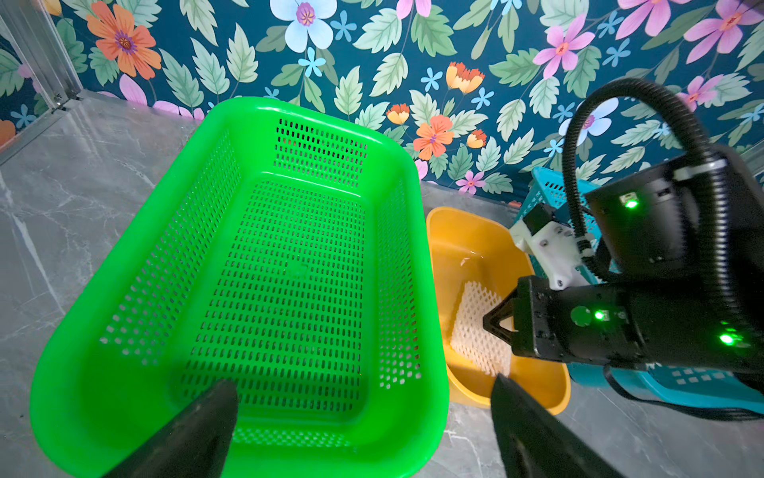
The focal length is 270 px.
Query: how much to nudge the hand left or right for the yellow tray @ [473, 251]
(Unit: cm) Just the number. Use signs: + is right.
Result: +17.5
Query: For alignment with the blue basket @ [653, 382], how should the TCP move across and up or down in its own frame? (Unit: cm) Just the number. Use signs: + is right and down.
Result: [+29.3, +15.7]
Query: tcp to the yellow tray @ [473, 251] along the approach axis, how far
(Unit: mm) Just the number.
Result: 329
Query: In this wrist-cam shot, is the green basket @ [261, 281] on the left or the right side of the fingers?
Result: left
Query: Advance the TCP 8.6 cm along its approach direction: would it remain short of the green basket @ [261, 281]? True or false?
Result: true
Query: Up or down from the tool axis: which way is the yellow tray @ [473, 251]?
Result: down
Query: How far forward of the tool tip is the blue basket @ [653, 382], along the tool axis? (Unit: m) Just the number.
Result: 0.120
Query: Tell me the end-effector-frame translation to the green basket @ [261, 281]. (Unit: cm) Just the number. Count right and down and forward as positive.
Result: [-12.6, +9.2, +19.6]
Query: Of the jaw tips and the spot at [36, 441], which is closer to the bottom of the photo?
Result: the spot at [36, 441]
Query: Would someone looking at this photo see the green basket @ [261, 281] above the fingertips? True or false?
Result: true
